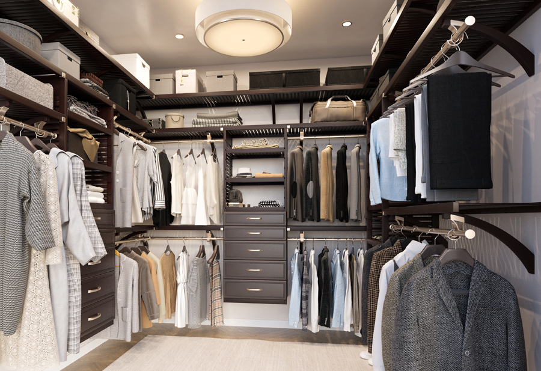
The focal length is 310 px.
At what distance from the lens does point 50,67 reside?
6.84 ft

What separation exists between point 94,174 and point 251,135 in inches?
68.5

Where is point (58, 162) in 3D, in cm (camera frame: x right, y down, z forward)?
(-135, -15, 200)

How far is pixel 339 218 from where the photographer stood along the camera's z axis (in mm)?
3279

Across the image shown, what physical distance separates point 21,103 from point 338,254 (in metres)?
2.77

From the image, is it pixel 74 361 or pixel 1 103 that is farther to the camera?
pixel 74 361

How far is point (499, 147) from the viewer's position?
1.79 metres

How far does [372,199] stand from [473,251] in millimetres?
718

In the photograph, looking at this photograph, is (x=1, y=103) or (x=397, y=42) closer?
(x=1, y=103)

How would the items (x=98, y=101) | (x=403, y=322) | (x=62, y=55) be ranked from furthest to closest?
(x=98, y=101)
(x=62, y=55)
(x=403, y=322)

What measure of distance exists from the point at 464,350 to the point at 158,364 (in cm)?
243

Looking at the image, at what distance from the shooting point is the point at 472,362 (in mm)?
1287

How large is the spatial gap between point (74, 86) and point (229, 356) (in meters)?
2.60

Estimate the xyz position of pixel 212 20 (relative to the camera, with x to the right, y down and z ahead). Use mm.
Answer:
(-405, -1150, 2199)

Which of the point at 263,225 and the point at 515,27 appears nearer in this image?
the point at 515,27

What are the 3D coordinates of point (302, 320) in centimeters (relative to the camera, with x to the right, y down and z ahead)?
(32, 133, 311)

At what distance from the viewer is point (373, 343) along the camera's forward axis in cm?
184

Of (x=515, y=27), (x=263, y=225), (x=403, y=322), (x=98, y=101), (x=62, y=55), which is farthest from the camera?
(x=263, y=225)

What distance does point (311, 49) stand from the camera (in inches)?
143

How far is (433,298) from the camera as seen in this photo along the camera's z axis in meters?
1.36

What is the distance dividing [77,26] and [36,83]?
0.65 metres

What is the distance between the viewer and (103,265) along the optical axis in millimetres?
2381

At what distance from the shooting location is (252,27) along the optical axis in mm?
2248
